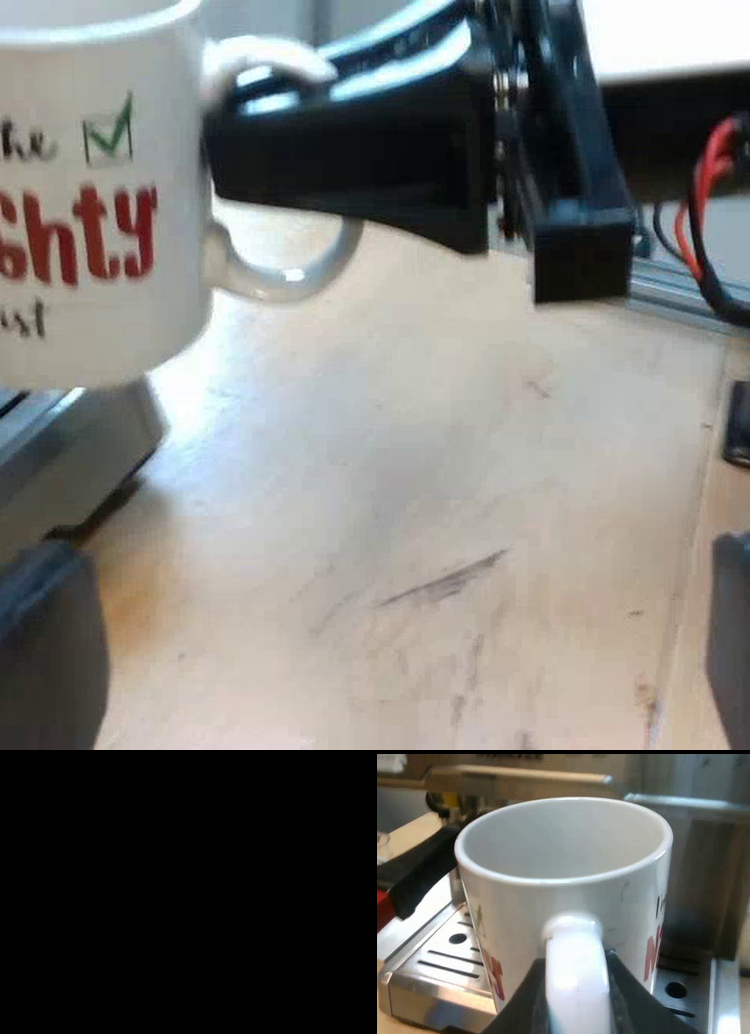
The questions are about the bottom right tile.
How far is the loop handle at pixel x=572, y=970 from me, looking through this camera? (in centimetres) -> 9.2 centimetres.
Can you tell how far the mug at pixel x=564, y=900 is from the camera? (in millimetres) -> 112 millimetres.
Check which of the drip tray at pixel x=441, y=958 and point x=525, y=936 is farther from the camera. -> The drip tray at pixel x=441, y=958.
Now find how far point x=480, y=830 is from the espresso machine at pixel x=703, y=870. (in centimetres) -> 20.9 centimetres.
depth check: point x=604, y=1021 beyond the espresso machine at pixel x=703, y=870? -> No.
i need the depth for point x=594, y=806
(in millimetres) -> 165 millimetres.
